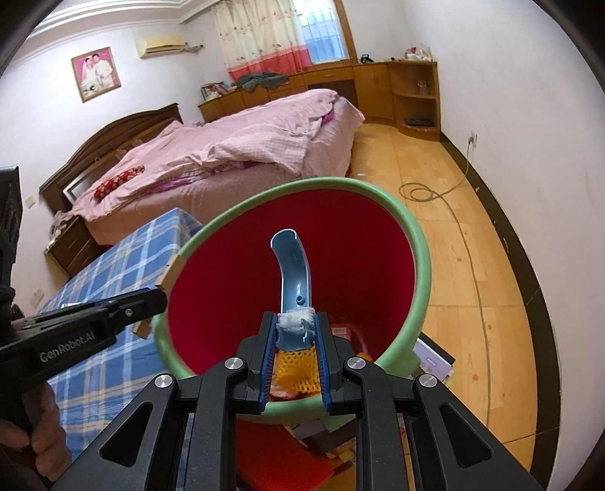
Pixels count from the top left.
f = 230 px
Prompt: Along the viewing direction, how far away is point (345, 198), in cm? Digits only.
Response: 24.3

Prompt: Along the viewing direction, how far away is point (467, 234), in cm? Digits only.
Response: 89.2

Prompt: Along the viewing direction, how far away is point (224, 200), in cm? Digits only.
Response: 80.3

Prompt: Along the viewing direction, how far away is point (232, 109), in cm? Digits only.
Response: 276.1

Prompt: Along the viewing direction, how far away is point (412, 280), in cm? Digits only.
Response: 16.5

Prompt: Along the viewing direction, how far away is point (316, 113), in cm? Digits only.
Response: 105.8

